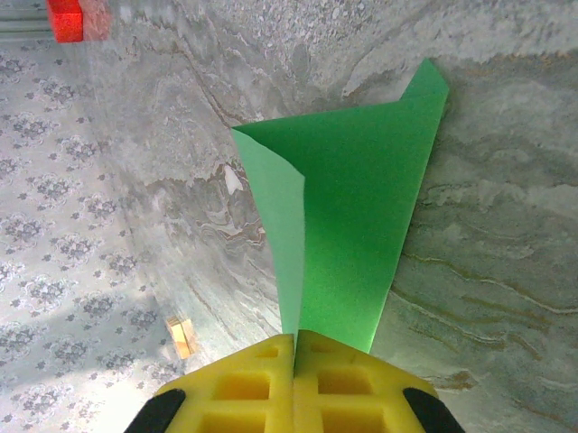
Pixel column 198, row 280 sits thirty-six centimetres from the camera.
From pixel column 553, row 377 to pixel column 436, row 345 it is three centimetres.
Between pixel column 469, row 313 and pixel column 250, row 283, the one more in the foreground is pixel column 469, row 313.
The actual distance between pixel column 250, row 283 and pixel column 528, row 57 is close to twenty centimetres.
Between pixel column 469, row 313 and pixel column 198, row 280, the distance is thirty centimetres.
Between pixel column 114, row 399 and pixel column 436, row 345, the one that comes first in depth is pixel column 436, row 345.
